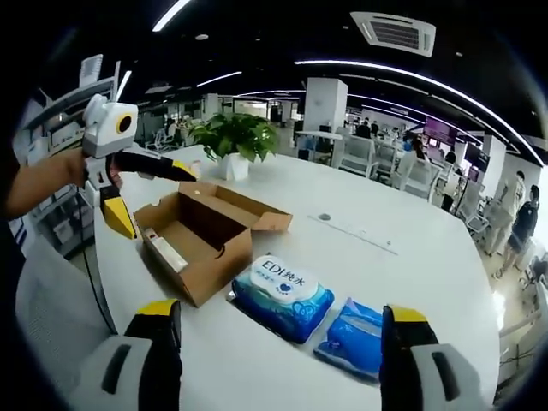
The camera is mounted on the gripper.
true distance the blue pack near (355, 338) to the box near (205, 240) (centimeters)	38.2
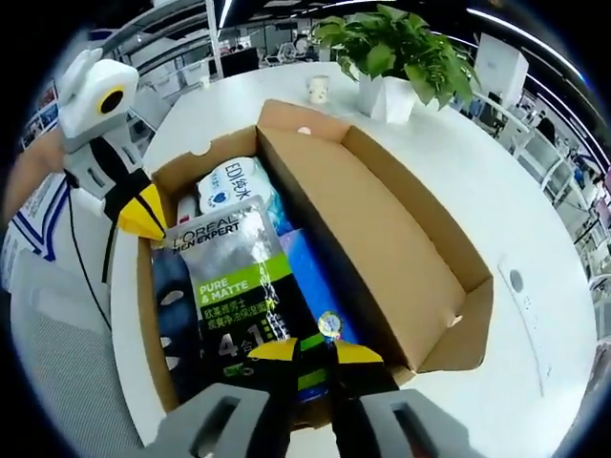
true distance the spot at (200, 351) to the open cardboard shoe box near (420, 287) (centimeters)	17.0
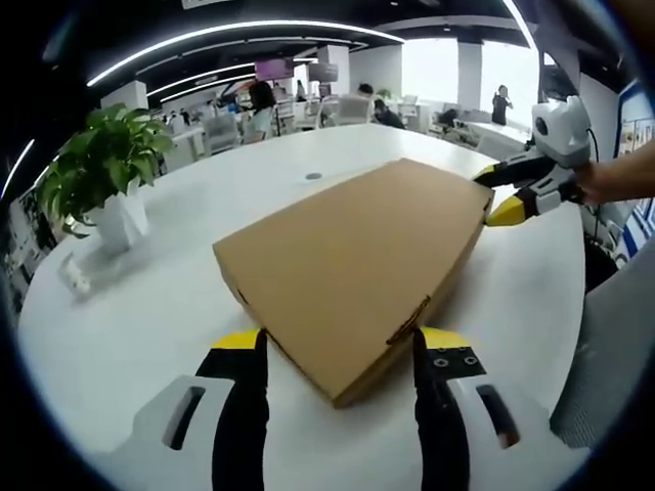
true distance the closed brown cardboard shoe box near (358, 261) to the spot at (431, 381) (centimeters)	9.3
